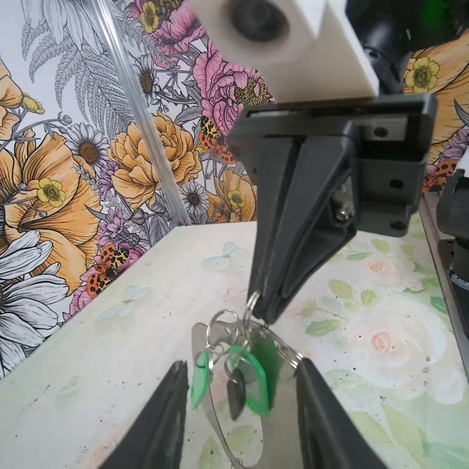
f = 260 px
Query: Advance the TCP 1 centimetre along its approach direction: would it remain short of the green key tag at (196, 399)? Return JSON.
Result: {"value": true}
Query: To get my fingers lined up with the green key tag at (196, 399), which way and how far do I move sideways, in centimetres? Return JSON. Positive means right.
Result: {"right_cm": -2.5}
